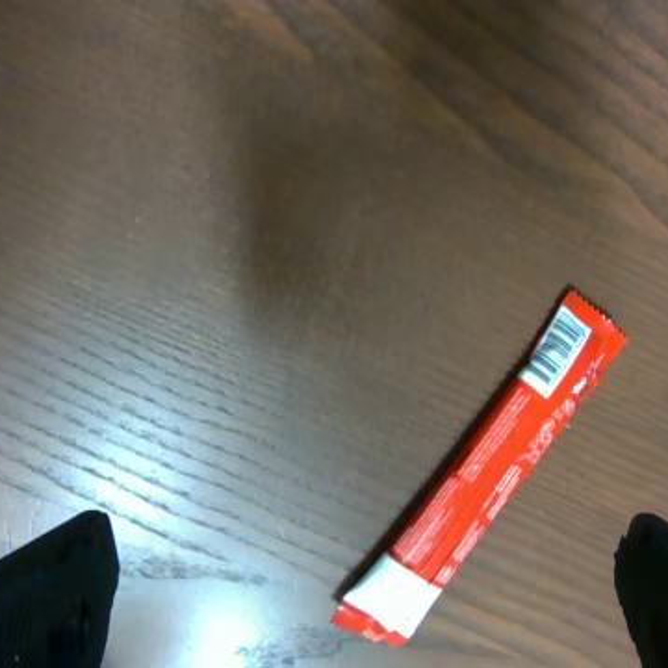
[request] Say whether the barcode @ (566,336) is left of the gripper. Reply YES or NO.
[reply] NO
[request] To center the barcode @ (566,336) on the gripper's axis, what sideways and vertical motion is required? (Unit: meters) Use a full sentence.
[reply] To line the gripper up with the barcode @ (566,336) in its own frame, it should move 0.078 m to the right and 0.030 m down.
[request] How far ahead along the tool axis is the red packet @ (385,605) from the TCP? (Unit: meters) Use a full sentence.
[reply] The approach depth from the fingertips to the red packet @ (385,605) is about 0.091 m.
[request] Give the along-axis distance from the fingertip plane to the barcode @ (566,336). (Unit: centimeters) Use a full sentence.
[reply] The along-axis distance from the fingertips to the barcode @ (566,336) works out to 13.7 cm.
